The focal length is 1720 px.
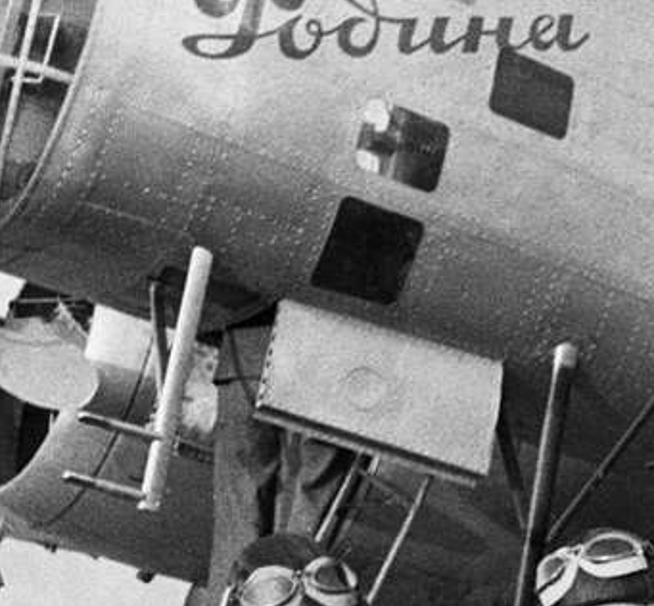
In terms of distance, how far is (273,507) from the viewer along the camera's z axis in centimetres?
577

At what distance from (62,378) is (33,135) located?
1.52m

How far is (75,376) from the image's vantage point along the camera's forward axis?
659 centimetres

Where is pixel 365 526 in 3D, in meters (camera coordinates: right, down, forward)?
(0.18, 1.04, 8.05)

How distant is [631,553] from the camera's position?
9.93 ft

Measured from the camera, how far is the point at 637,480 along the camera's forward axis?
6.55 m

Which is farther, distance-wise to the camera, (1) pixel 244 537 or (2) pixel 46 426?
(2) pixel 46 426

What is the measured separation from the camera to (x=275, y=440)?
19.0 ft

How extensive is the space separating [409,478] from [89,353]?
186 centimetres

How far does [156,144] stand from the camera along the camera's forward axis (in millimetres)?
5268

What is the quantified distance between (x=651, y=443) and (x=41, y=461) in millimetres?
3180

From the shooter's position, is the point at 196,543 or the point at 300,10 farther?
the point at 196,543

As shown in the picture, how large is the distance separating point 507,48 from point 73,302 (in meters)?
3.85

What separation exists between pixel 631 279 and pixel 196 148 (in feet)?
4.98

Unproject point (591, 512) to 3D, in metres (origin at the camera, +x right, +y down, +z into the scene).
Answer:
(1.11, 0.88, 7.14)

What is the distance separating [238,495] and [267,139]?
1.26 m

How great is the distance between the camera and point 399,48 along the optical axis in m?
5.43

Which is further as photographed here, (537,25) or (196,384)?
(196,384)

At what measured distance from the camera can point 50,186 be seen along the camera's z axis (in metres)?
5.31

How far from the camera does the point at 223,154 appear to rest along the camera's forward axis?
17.3 ft

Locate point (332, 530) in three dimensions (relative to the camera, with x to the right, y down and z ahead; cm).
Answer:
(2, 74, 561)
